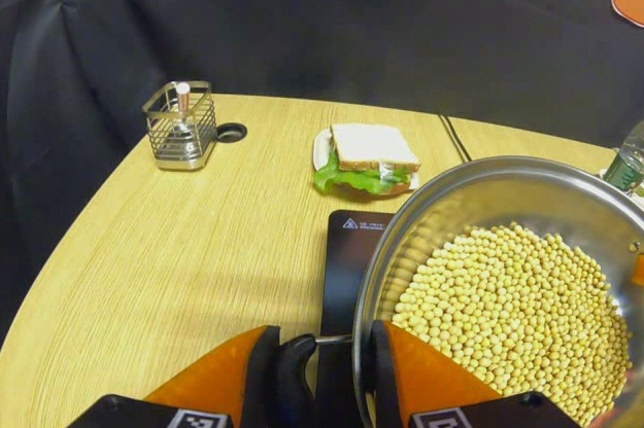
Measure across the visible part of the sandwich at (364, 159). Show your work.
Real span ≈ 15.5 cm
Edges: (312, 157), (418, 162)
Span in the image = √((418 − 312)² + (162 − 157)²) = 106 px
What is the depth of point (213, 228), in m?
0.381
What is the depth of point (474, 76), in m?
0.594
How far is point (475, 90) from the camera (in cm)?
61.6
